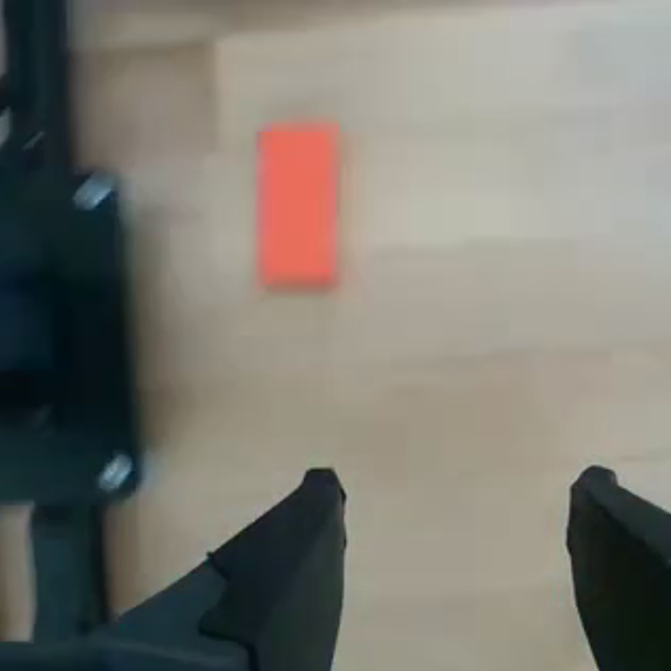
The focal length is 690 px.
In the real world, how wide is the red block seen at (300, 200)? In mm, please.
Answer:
Roughly 31 mm.
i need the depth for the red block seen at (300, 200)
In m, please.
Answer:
Estimated at 0.267 m.
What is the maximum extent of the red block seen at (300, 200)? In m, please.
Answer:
My estimate is 0.064 m.
